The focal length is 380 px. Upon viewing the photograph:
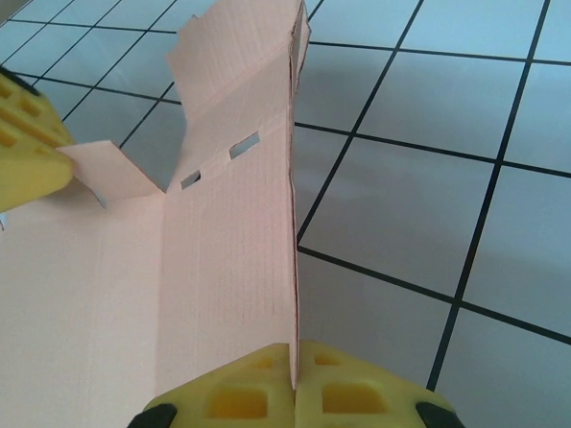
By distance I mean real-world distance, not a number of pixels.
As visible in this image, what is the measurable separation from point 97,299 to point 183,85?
0.402 ft

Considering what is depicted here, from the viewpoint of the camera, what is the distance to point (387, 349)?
0.196m

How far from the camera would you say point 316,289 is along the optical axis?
8.84 inches

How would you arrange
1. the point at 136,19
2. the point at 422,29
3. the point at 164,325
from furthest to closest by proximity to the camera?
the point at 136,19, the point at 422,29, the point at 164,325

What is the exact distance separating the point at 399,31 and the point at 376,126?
115 mm

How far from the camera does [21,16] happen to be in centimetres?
57.6

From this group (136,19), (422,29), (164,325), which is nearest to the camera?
(164,325)

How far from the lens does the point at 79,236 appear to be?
0.211 m

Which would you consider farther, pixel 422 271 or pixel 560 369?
pixel 422 271

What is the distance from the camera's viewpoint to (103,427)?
176 millimetres

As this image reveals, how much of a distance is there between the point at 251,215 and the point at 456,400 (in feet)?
0.445

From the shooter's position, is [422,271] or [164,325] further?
[422,271]

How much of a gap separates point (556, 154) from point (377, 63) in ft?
0.504

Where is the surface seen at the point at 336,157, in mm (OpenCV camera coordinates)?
(37, -40, 276)

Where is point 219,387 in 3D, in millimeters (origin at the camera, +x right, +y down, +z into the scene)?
(-12, 32, 70)

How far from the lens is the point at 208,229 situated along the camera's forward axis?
0.154 meters

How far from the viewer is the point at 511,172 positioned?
0.771ft

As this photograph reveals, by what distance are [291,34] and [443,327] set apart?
159 millimetres

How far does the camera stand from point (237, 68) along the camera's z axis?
176mm

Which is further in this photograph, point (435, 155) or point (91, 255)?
point (435, 155)

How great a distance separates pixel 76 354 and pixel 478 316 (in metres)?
0.209

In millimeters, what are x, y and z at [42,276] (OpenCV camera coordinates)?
(-138, 36, 213)

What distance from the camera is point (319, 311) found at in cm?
21.7
